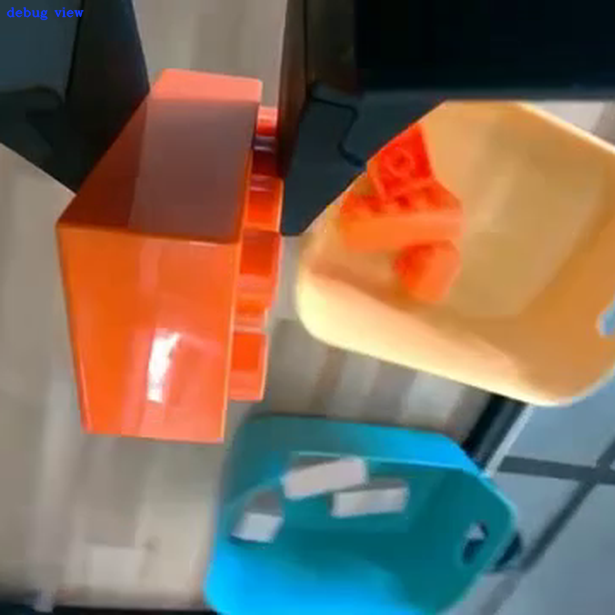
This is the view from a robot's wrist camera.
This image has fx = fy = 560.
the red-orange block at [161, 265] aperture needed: 28 millimetres
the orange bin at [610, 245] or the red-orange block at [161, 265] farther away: the orange bin
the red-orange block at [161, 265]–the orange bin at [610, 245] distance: 352 millimetres
